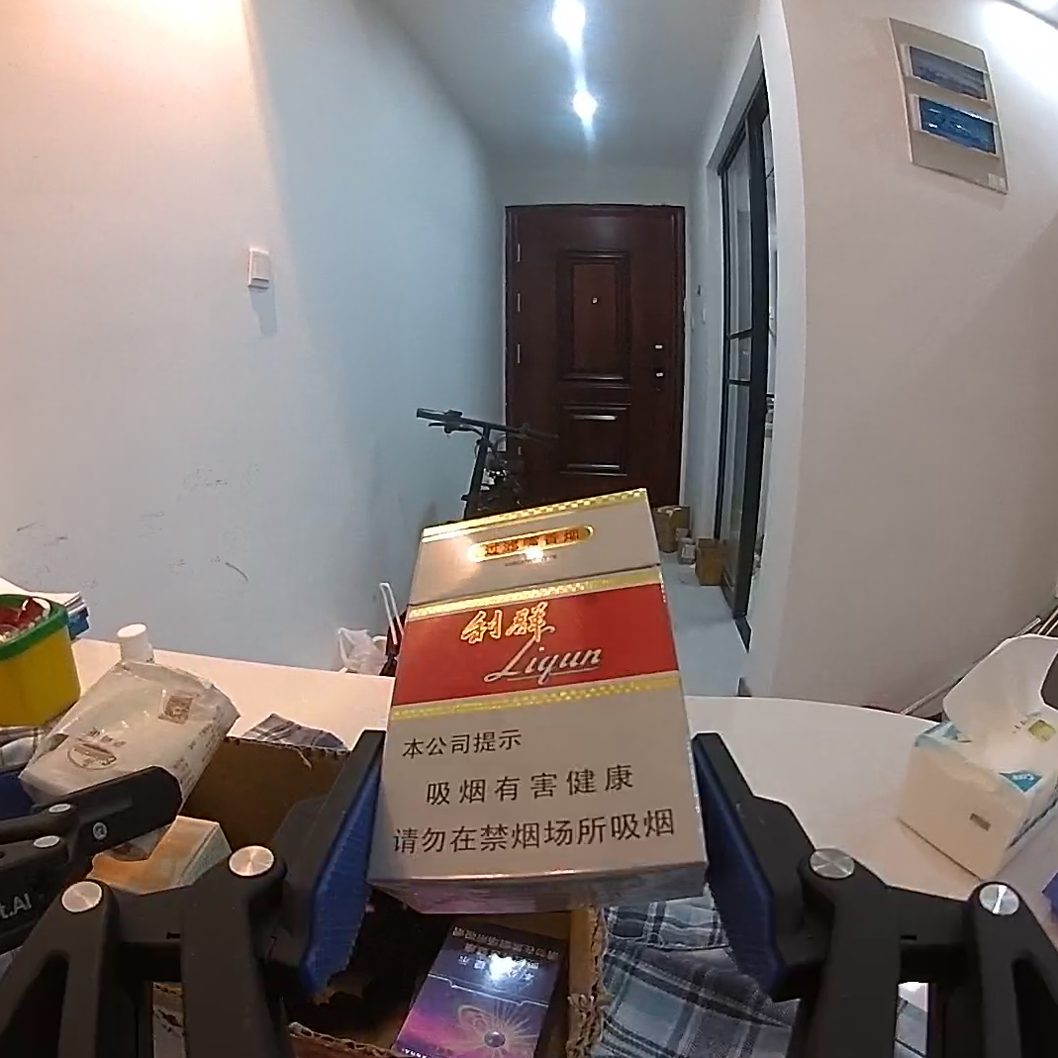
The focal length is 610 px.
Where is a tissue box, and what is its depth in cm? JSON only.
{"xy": [984, 776], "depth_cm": 26.4}
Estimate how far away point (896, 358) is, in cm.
123.4
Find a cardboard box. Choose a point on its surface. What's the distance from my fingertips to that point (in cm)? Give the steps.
Where the fingertips would meet: pixel (538, 754), depth ~ 12.9 cm
Cardboard box: pixel (538, 781), depth ~ 9.6 cm
Ahead = object depth - fingertip depth = 9.6 - 12.9 = -3.3 cm
Right of the fingertips ~ 0.0 cm
Down from the fingertips ~ -0.5 cm
Distance = sqrt(ahead**2 + right**2 + down**2) = sqrt((-3.3)**2 + 0.0**2 + (-0.5)**2) = 3.3 cm
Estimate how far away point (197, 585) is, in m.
1.09
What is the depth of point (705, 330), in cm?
319.9
